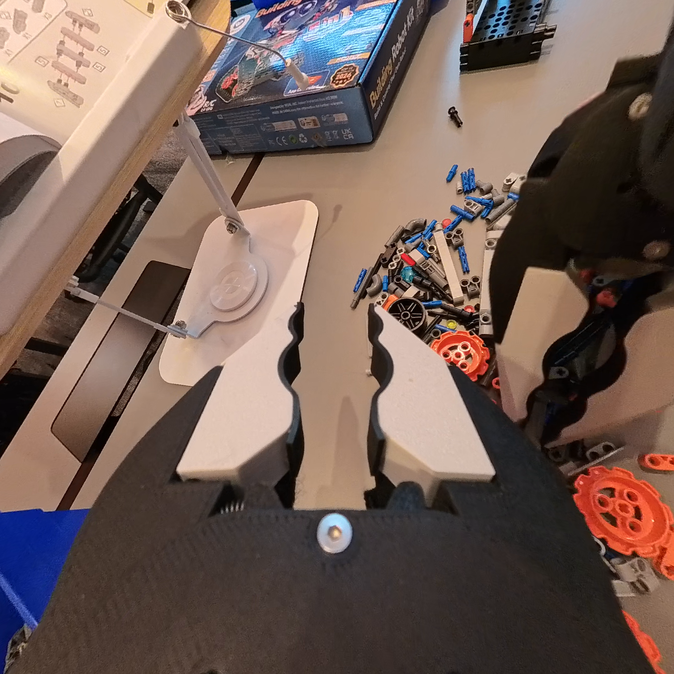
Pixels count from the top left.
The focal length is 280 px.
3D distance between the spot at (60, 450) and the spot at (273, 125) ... 0.471 m.
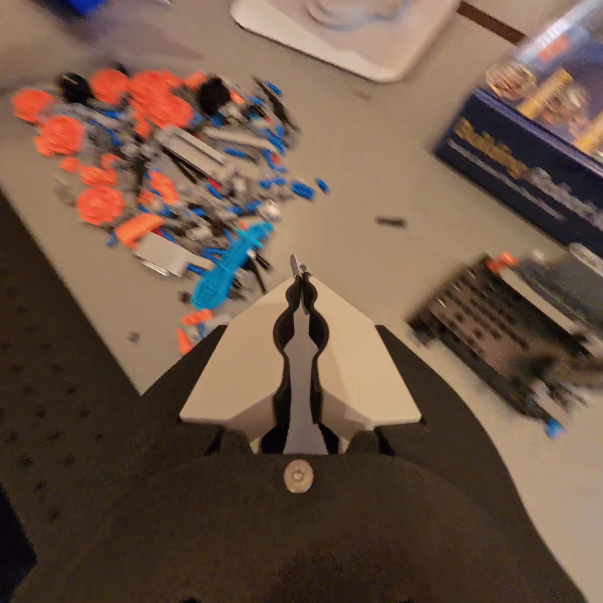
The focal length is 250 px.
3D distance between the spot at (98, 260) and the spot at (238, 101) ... 0.213 m.
